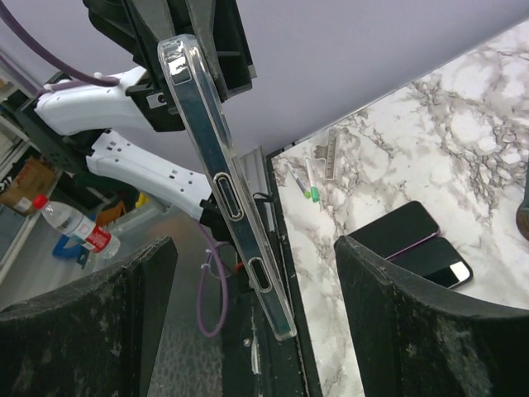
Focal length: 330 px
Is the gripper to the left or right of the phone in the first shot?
Left.
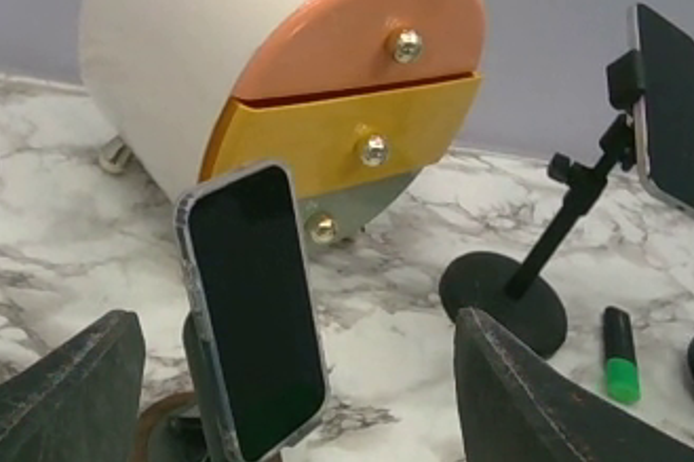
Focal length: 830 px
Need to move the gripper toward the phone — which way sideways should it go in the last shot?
Left.
